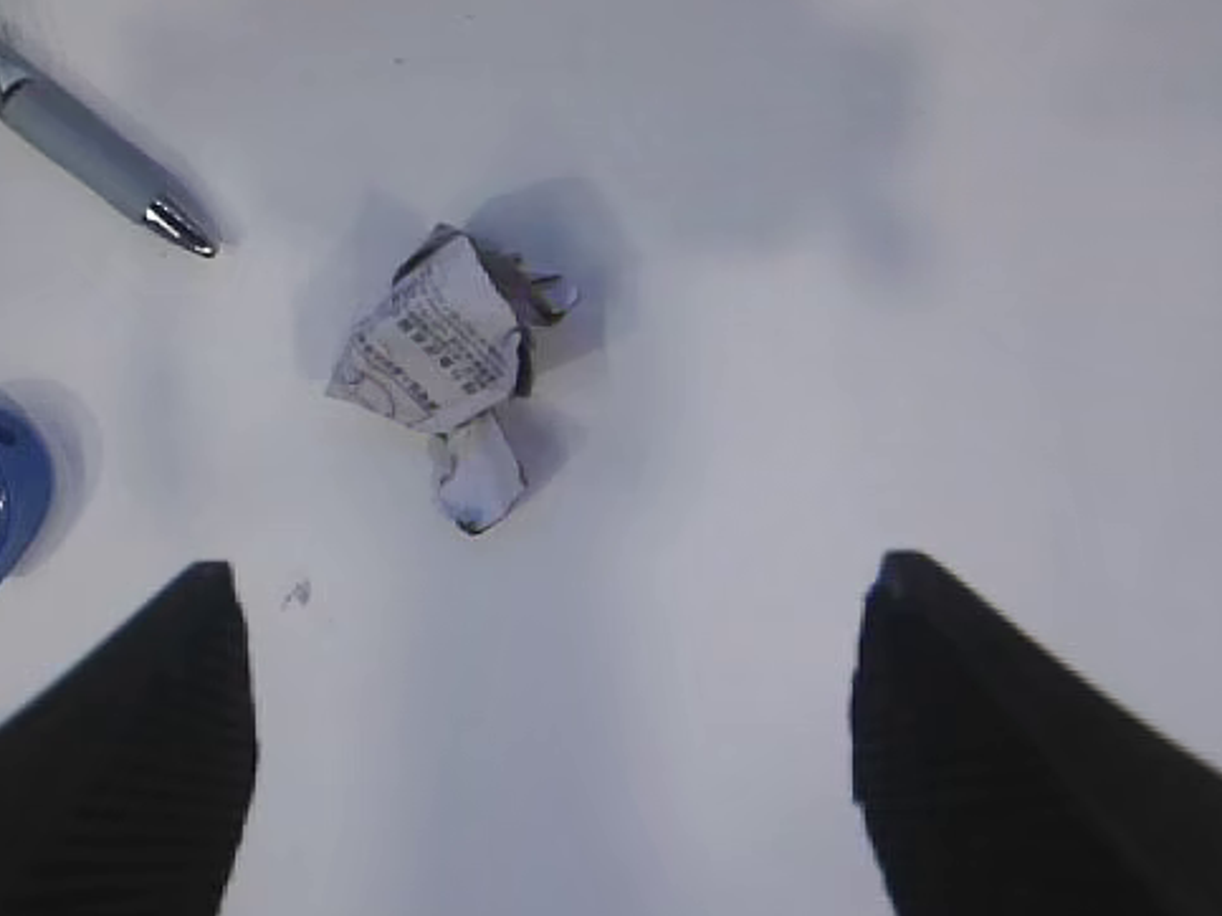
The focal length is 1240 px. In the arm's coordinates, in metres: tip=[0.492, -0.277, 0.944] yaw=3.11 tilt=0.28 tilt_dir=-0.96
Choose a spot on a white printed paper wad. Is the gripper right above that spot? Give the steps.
White printed paper wad: at (441, 365)
Going straight down, the gripper lands at: (648, 304)
Error right in the picture ≈ -0.042 m
Error up in the picture ≈ -0.010 m
Picture right, in the arm's axes = (cos(yaw), sin(yaw)) = (cos(3.11), sin(3.11)) = (-1.000, 0.032)
Picture up, in the arm's axes = (-sin(yaw), cos(yaw)) = (-0.032, -1.000)
Move = error right · picture right + error up · picture up = -0.042 · (-1.000, 0.032) + (-0.010) · (-0.032, -1.000) = (0.042, 0.009) m
Target = tip + move = (0.492, -0.277) + (0.042, 0.009) = (0.534, -0.268) m
Length of the move = √(0.042² + 0.009²) = 0.043 m
Lined up (within 0.02 m)? 0.043 ≥ 0.02, so no
